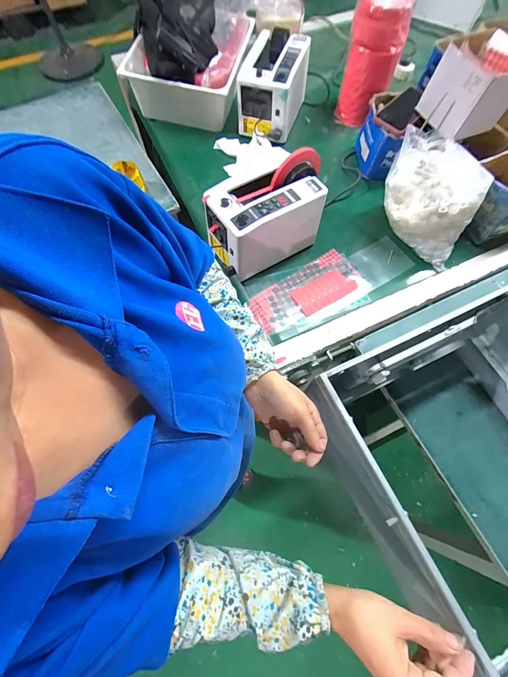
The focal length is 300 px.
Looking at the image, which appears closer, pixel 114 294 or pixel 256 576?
pixel 114 294

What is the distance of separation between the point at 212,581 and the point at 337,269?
23.78 inches

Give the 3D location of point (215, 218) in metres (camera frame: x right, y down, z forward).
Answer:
(-0.074, -0.234, 0.589)

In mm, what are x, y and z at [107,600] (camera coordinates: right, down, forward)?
(-111, 198, 223)

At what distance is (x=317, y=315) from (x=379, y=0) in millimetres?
726

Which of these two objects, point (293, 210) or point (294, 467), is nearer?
point (293, 210)

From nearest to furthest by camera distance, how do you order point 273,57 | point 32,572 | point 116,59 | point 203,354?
1. point 32,572
2. point 203,354
3. point 273,57
4. point 116,59

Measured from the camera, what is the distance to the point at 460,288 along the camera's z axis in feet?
2.160

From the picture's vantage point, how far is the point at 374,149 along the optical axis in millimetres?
723

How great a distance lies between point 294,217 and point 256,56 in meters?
0.556

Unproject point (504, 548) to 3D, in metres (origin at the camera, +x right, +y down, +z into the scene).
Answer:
(0.410, 0.344, 0.491)

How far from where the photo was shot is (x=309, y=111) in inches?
37.61

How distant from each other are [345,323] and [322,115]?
706mm

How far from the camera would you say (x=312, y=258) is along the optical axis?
69.9 centimetres

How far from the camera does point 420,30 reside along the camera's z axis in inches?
41.09

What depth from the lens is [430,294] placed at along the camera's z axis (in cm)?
64.5

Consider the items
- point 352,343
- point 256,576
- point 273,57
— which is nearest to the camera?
point 256,576

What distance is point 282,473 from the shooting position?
1.224m

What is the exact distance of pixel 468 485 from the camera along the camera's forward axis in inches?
20.59

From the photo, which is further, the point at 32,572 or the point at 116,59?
the point at 116,59

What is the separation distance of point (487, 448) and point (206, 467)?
1.816 feet

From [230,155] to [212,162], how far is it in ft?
0.178

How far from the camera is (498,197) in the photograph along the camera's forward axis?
0.609 meters
